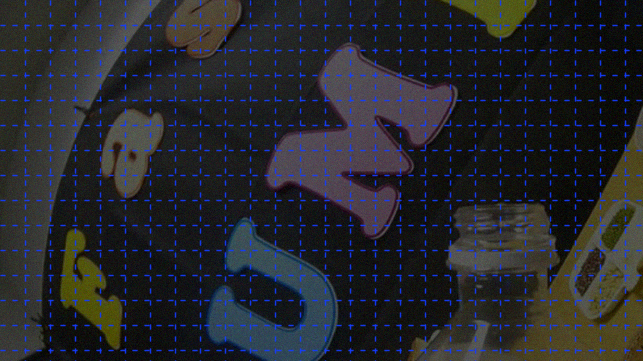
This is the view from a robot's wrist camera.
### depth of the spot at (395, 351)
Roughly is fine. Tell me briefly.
Roughly 73 cm.

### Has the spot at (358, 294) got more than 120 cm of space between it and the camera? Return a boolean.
False

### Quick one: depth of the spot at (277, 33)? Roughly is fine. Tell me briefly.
Roughly 91 cm.

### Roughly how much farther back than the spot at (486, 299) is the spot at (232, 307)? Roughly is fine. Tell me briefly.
About 76 cm further away.

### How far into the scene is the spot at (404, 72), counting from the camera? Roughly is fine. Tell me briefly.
About 80 cm from the camera.

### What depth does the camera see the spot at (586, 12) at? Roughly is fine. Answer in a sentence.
I'd say 71 cm.

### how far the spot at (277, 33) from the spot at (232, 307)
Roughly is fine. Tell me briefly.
About 69 cm, straight-line.

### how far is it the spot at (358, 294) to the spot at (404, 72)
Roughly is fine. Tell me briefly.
Looks like 51 cm.

